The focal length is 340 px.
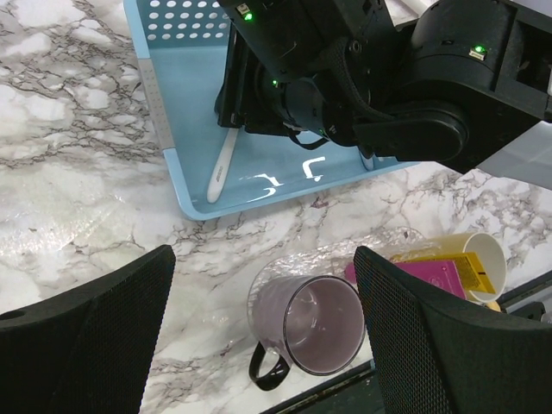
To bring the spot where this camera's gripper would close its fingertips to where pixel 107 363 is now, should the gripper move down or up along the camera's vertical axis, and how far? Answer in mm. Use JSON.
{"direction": "down", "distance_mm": 23}

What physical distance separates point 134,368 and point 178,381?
25.8 cm

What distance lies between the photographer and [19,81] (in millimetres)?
313

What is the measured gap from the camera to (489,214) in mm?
569

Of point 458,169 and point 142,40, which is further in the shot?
point 142,40

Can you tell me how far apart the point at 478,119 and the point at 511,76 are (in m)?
0.023

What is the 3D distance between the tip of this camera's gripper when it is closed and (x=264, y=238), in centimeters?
24.4

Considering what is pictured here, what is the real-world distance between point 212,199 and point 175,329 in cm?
13.9

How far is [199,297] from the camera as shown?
1.159 feet

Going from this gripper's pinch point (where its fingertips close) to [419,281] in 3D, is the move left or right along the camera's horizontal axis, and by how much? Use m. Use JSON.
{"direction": "right", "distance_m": 0.049}

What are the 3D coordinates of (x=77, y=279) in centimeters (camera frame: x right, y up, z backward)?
(-18.7, -6.3, -31.0)

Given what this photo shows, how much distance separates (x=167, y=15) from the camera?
12.89 inches

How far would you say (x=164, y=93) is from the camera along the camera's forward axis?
14.45 inches

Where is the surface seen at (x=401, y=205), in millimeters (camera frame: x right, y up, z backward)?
(177, 8, -488)

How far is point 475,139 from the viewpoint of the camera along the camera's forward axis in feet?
0.569

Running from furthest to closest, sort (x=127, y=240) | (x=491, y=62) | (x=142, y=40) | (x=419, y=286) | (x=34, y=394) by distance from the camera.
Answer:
(x=127, y=240) → (x=142, y=40) → (x=491, y=62) → (x=419, y=286) → (x=34, y=394)

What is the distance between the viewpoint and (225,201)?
37.9 cm

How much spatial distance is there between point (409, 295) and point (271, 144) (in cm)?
34.1

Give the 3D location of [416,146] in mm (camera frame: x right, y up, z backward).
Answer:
(74, 35, -180)

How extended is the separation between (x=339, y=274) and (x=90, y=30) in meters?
0.388

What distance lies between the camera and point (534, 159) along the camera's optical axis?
17.5cm

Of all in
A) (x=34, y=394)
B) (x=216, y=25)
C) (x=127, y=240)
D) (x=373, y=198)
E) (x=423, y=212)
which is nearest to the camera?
(x=34, y=394)

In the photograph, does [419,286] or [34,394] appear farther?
[419,286]

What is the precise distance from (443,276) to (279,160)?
22.1cm

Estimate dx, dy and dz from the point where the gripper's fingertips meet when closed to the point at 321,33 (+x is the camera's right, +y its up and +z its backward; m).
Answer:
(0.029, 0.113, -0.028)

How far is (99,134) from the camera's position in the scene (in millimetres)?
335

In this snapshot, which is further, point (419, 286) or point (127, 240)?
point (127, 240)
